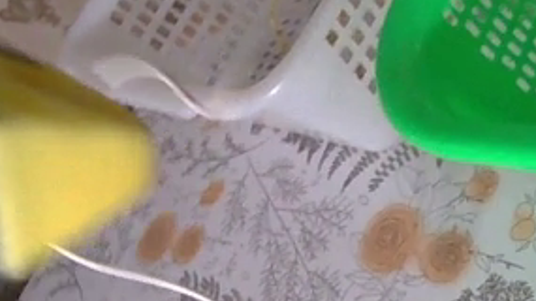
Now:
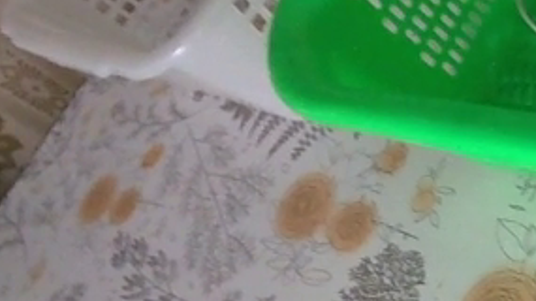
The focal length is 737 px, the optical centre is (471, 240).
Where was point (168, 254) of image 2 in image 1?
[243, 293]
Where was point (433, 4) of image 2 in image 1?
[526, 29]
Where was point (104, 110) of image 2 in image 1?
[153, 146]
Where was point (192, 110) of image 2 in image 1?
[251, 143]
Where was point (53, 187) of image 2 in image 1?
[106, 227]
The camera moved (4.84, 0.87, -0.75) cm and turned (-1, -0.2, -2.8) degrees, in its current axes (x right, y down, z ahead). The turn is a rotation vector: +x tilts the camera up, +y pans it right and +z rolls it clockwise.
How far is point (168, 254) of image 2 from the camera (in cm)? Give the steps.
Same point in image 1: (243, 293)
Lens distortion: small
With the camera's turn undone = (243, 293) rotated by (1, 0.2, 2.8) degrees = (244, 269)
Disparity in x = 244 − 168 = 76 px
Pixels from centre = 244 − 471 = -227 px
Depth = (focal length × move right − pixels from centre × move ahead) ÷ disparity = (737 × 4.84 − (-227) × (-0.75)) ÷ 76 = (3567.08 − 170.25) ÷ 76 = 3396.83 ÷ 76 = 44.7 cm
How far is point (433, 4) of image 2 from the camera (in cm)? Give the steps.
Same point in image 1: (526, 29)
Lens distortion: small
With the camera's turn undone = (526, 29) rotated by (1, 0.2, 2.8) degrees = (539, 18)
Disparity in x = 539 − 433 = 106 px
Pixels from centre = 539 − 471 = 68 px
Depth = (focal length × move right − pixels from centre × move ahead) ÷ disparity = (737 × 4.84 − 68 × (-0.75)) ÷ 106 = (3567.08 − (-51)) ÷ 106 = 3618.08 ÷ 106 = 34.1 cm
